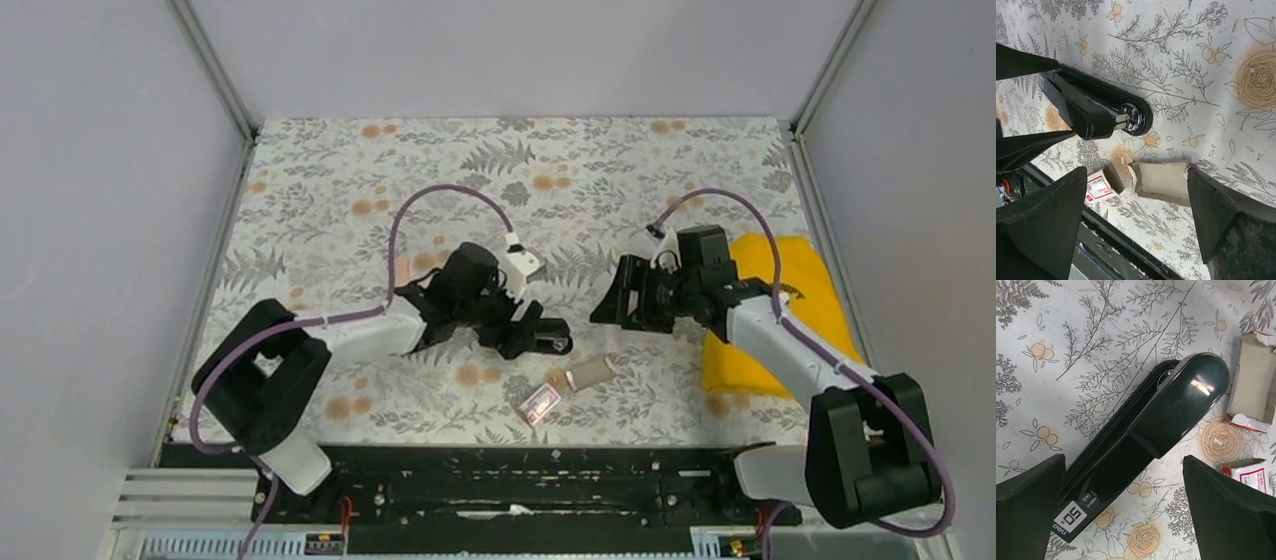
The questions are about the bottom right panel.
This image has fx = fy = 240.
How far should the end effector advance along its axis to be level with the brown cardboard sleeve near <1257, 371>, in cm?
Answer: about 8.9 centimeters
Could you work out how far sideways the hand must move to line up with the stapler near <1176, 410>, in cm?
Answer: right: 2.9 centimeters
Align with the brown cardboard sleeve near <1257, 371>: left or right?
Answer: right
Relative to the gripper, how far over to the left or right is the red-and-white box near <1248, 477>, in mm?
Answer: right: 100 millimeters
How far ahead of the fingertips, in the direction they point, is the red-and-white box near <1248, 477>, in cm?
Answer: about 0.9 centimeters
